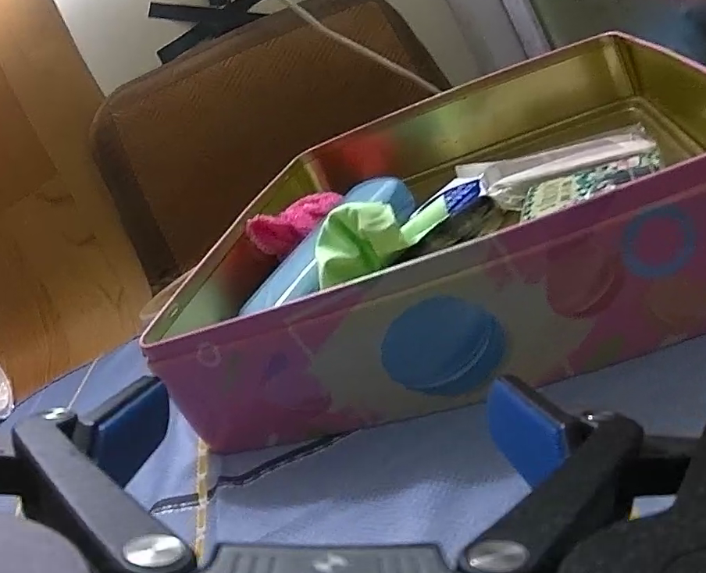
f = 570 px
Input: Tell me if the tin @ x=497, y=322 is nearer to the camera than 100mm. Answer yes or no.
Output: No.
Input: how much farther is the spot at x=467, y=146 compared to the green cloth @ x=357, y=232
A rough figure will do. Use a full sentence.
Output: Along the optical axis, the spot at x=467, y=146 is offset behind the green cloth @ x=357, y=232 by 183mm.
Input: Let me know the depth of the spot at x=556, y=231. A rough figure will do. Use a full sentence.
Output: The spot at x=556, y=231 is at a depth of 184mm.
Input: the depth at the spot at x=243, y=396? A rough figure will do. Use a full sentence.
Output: The spot at x=243, y=396 lies at roughly 252mm from the camera.
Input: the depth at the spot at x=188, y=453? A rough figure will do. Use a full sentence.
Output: The spot at x=188, y=453 lies at roughly 290mm from the camera.
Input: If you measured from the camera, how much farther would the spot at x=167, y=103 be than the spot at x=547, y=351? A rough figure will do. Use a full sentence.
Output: In this image, the spot at x=167, y=103 is behind the spot at x=547, y=351 by roughly 342mm.
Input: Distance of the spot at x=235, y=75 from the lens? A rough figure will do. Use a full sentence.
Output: The spot at x=235, y=75 lies at roughly 550mm from the camera.
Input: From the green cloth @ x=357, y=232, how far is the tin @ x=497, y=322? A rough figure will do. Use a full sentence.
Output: From the green cloth @ x=357, y=232 to the tin @ x=497, y=322 it is 104mm.
